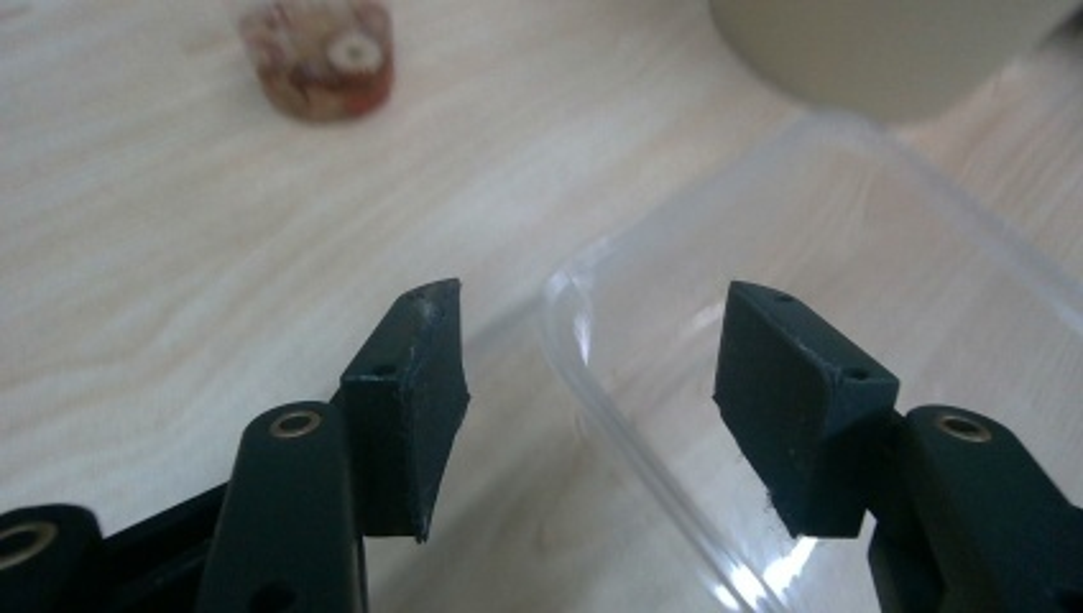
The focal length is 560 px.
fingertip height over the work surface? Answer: approximately 2.3 in
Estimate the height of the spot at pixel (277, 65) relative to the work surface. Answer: approximately 0.9 in
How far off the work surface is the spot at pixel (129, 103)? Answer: approximately 0.0 in
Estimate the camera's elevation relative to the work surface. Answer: approximately 6.4 in
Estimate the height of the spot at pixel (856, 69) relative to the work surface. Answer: approximately 0.8 in
